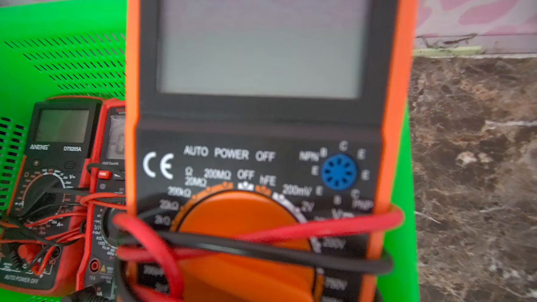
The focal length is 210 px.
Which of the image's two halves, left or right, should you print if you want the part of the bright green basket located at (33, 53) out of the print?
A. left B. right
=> B.
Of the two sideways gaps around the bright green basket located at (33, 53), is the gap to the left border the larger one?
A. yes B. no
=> B.
